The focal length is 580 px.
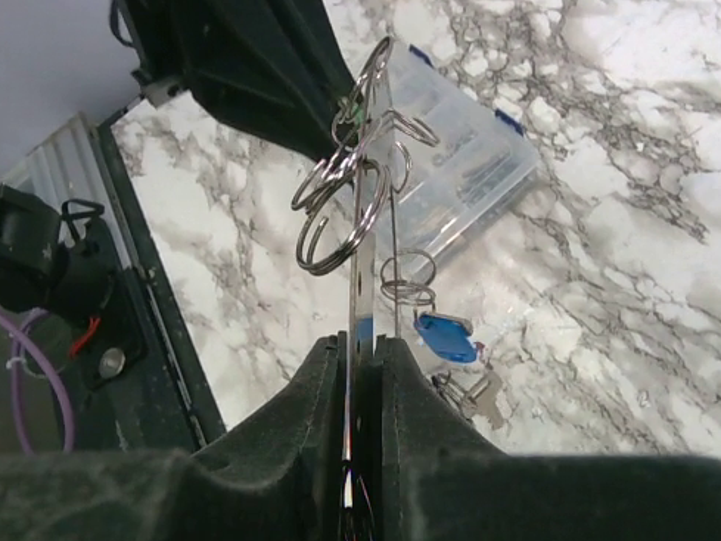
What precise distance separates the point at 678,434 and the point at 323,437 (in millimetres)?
335

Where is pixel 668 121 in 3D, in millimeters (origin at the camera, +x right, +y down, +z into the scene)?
(236, -114, 428)

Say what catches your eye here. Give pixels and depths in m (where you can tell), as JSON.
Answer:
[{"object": "ring", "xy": [328, 261]}, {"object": "blue-headed key", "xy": [447, 336]}, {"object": "silver key", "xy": [476, 391], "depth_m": 0.407}]

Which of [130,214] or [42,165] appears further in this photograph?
[42,165]

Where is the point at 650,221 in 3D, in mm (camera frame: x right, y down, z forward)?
(209, -35, 403)

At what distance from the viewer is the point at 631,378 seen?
0.368 metres

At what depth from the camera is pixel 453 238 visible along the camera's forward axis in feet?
1.405

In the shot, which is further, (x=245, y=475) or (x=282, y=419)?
(x=282, y=419)

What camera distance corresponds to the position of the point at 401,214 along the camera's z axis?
0.468m

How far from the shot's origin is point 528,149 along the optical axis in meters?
0.423

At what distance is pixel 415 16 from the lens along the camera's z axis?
1.924ft

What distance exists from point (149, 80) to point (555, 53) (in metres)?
0.378

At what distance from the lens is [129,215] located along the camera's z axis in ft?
2.146

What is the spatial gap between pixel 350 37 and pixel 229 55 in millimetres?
418

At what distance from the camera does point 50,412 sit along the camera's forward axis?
0.571 metres

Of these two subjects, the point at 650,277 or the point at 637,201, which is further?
the point at 637,201

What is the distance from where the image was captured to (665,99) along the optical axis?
1.430 feet

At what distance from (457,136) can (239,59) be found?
26.8 cm
